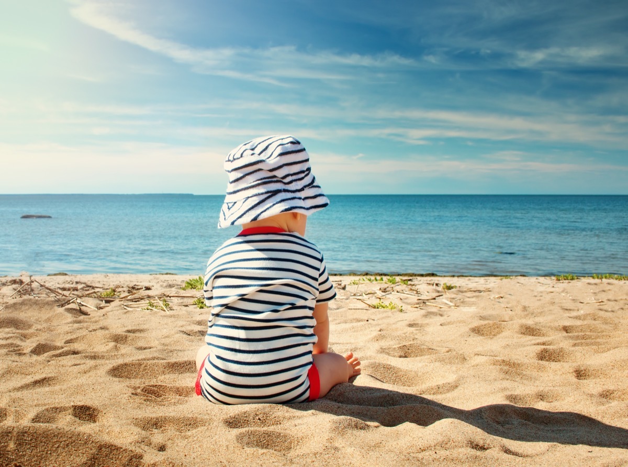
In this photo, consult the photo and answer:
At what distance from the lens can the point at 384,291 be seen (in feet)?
21.5

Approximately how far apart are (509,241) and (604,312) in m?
15.8

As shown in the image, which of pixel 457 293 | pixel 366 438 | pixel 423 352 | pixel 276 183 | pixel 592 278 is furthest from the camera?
pixel 592 278

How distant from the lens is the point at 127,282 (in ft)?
26.1

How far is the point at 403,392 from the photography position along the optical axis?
109 inches

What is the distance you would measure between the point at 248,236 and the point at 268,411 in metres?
0.89

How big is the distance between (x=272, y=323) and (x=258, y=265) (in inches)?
12.0

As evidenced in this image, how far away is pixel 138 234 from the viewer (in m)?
23.6

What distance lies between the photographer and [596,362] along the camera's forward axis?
3.29 m

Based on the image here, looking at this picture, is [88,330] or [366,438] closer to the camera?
[366,438]

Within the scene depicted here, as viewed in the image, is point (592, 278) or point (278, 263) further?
point (592, 278)

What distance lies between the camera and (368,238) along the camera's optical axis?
21531 millimetres

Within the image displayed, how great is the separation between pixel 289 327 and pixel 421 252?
14422mm

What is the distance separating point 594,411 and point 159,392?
2531 millimetres

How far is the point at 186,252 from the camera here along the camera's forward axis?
16375 millimetres

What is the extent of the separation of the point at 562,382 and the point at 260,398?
207 cm

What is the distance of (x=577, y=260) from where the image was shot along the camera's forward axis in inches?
535

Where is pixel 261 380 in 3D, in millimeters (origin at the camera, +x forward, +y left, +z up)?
(2283, 272, -761)

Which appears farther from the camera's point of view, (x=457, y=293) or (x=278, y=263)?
(x=457, y=293)

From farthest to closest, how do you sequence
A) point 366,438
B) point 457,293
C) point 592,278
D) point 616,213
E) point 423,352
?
1. point 616,213
2. point 592,278
3. point 457,293
4. point 423,352
5. point 366,438

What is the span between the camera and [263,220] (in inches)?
92.7

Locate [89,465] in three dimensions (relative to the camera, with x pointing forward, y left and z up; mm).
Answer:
(1647, 836, -865)

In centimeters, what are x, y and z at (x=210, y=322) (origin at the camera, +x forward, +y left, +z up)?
(243, 57, -49)
